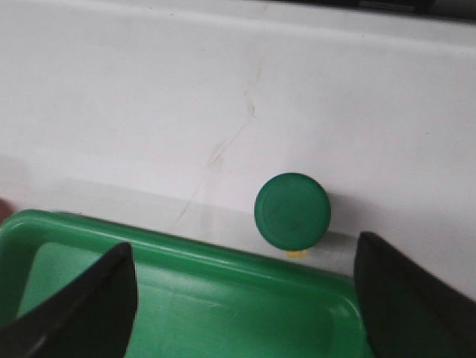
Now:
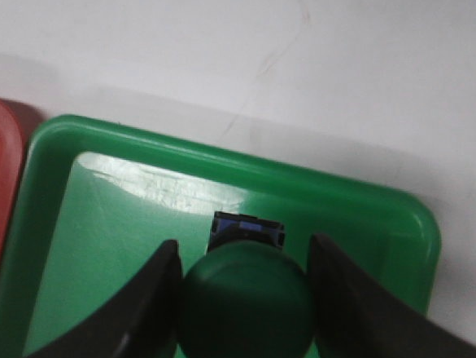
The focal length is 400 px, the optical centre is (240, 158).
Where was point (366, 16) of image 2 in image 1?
[305, 107]
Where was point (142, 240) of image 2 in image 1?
hidden
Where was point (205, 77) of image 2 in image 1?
[160, 167]
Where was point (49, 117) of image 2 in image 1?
[15, 210]
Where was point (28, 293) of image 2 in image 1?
out of view
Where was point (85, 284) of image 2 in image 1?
out of view
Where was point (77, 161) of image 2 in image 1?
[40, 251]
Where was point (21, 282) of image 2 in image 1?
out of view
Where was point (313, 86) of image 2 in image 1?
[259, 172]
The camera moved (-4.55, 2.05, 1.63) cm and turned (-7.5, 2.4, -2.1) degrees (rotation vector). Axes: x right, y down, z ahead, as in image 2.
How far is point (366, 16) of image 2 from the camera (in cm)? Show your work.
In image 1: (305, 107)
Lens distortion: small
Corrected for the turn = (305, 107) rotated by (7.5, -2.4, 2.1) degrees = (292, 55)
Parallax in x = 292 - 366 = -74 px
Pixels from centre = 292 - 240 = 52 px
Depth = (focal length × move right - pixels from centre × move ahead) / parallax = (400 × (-4.55) - 52 × 1.63) / (-74) = (-1820 - 84.76) / (-74) = -1904.76 / (-74) = 25.7 cm
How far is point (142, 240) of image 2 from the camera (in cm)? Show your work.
In image 1: hidden, so can't triangulate
Depth ≈ 26.3 cm
